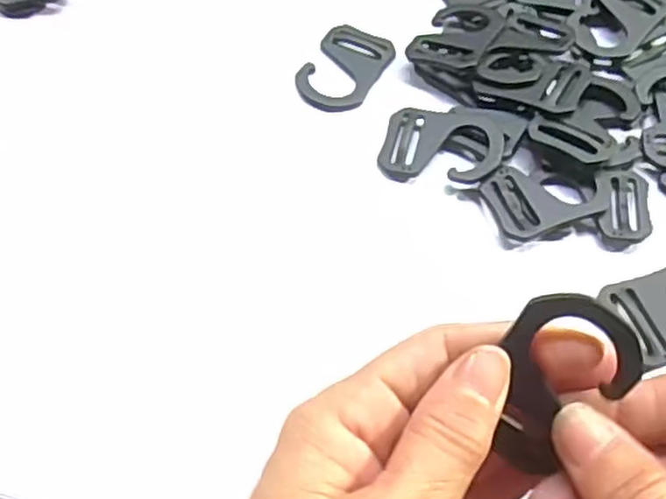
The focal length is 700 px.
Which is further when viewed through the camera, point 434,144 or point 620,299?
point 434,144

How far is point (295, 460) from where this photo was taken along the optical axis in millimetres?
165

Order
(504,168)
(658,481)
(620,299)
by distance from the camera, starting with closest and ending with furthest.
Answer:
1. (658,481)
2. (620,299)
3. (504,168)

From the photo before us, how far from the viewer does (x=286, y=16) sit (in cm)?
34.6

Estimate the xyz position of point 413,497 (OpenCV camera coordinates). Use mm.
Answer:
(18, 55, 155)

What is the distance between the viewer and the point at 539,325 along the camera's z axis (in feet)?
0.580

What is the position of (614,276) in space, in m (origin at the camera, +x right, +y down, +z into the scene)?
(0.108, 0.010, 0.267)

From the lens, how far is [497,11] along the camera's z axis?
1.096 ft

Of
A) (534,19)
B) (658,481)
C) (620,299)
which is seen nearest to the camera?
(658,481)

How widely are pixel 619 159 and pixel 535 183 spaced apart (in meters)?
0.040

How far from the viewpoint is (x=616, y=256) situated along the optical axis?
274 mm

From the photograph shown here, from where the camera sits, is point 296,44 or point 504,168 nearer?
point 504,168

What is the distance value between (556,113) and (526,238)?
60mm

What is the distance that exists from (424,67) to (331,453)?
207 mm

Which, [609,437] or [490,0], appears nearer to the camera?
[609,437]

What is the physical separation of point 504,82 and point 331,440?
0.199 metres

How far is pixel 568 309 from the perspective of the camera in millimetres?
174

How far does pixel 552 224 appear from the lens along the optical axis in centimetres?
27.4

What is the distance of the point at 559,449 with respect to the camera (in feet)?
0.584

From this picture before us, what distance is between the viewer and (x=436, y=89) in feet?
1.044

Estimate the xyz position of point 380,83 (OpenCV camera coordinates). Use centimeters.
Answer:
(2.2, -7.6, 32.0)

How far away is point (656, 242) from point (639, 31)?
11.0 cm

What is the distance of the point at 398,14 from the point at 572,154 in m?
0.117
